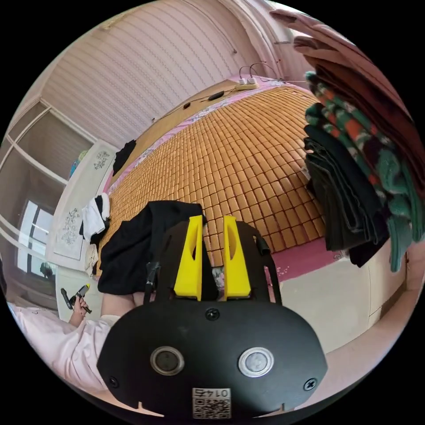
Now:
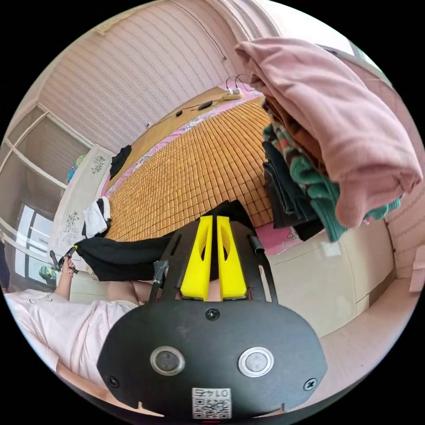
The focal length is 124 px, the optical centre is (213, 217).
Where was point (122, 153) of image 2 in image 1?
[126, 148]
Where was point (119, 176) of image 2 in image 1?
[122, 172]
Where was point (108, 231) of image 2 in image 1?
[106, 232]
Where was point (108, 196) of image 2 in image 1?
[110, 193]
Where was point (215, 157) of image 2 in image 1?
[233, 147]
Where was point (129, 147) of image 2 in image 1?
[134, 142]
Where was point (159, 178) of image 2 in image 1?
[162, 172]
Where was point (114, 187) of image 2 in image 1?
[116, 183]
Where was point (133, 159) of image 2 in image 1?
[136, 154]
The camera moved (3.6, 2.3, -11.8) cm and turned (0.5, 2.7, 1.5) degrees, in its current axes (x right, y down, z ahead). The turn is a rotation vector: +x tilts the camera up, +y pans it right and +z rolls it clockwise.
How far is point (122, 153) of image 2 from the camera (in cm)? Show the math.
Same point in image 1: (126, 148)
Lens distortion: too large to triangulate
Estimated depth: about 135.2 cm
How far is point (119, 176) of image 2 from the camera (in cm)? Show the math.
Same point in image 1: (122, 172)
Lens distortion: too large to triangulate
Estimated depth: about 112.9 cm
